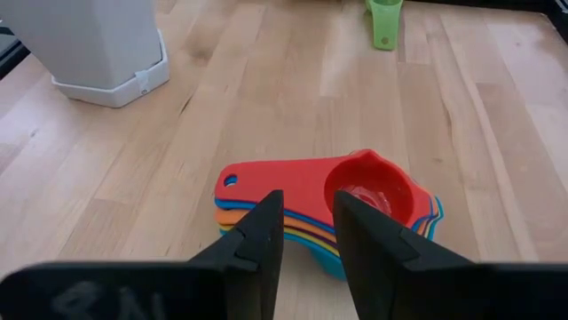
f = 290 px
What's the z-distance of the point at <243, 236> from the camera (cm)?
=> 6.9
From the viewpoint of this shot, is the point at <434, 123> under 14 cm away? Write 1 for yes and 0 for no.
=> 0
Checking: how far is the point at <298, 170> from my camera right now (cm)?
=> 19.7
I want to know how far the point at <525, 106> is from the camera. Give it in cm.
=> 32.5
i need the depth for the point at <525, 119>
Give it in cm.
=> 31.3
